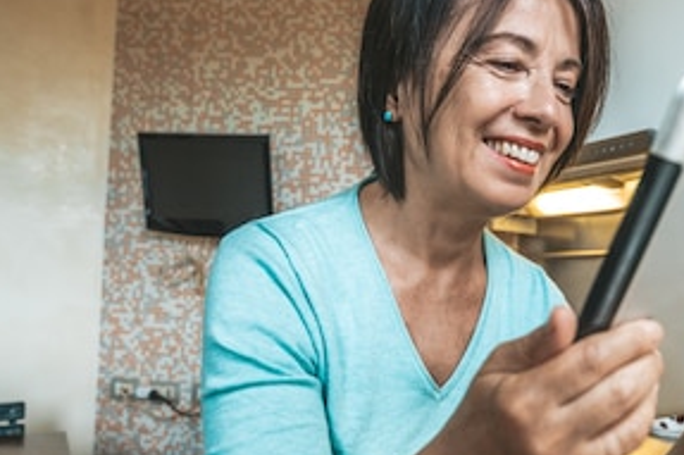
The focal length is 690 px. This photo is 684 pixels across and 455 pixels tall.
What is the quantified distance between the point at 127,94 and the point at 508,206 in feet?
8.12

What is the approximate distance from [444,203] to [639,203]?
1.45ft

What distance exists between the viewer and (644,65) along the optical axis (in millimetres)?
1510

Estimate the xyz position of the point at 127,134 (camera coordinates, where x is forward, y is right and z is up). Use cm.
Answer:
(298, -79, 34)

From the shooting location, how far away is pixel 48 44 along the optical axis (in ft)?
9.72

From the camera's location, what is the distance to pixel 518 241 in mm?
2421

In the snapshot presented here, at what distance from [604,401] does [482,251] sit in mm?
578

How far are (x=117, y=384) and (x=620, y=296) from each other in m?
2.72

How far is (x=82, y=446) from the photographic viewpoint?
287 cm

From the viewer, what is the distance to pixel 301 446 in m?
0.62

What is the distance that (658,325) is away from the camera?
1.32ft

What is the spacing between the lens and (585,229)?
220 cm

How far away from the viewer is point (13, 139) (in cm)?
288

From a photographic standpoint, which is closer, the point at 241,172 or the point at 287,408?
the point at 287,408

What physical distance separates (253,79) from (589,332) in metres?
2.60

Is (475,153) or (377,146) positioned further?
(377,146)

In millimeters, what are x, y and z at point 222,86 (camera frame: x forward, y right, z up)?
(2919, -428, 533)

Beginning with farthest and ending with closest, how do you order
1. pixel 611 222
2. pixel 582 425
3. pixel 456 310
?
pixel 611 222 > pixel 456 310 > pixel 582 425

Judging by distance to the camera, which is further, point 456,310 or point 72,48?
point 72,48

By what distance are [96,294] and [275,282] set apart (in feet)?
7.83

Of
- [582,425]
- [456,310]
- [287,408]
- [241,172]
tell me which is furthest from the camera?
[241,172]

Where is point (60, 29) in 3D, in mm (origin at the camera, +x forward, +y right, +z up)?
(2982, -1010, 724)

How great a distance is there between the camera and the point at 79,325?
9.55 ft
